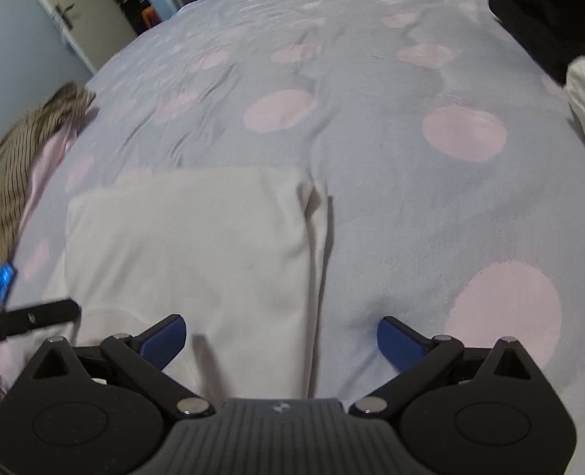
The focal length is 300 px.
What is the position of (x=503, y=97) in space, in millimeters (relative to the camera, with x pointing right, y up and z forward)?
(204, 135, 216)

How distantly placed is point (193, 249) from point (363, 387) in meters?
0.127

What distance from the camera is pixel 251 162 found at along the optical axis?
0.840 feet

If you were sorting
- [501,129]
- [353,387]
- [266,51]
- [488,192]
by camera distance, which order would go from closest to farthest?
[353,387] → [488,192] → [501,129] → [266,51]

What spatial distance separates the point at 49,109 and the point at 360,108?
633mm

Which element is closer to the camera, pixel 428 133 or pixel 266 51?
pixel 428 133

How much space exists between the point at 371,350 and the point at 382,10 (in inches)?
21.59

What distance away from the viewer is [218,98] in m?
0.350

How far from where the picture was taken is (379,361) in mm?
142

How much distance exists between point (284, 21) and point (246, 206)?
1.694 ft

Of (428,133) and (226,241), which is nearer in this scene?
(226,241)

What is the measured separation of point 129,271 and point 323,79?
274 millimetres

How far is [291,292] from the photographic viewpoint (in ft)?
0.519

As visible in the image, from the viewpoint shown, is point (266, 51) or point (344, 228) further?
point (266, 51)

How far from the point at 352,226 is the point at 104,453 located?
177 mm

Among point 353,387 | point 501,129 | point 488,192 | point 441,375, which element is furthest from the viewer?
point 501,129

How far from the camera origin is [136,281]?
181 mm

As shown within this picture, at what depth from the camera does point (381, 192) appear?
198mm

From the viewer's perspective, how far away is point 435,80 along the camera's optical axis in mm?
254

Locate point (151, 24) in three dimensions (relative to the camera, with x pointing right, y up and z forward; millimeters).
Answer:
(-1799, 2798, 2909)

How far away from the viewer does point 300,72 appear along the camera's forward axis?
328 millimetres

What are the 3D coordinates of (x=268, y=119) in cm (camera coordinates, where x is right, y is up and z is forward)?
(-2.3, 11.8, 28.7)

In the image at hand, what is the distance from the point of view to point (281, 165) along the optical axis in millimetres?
242
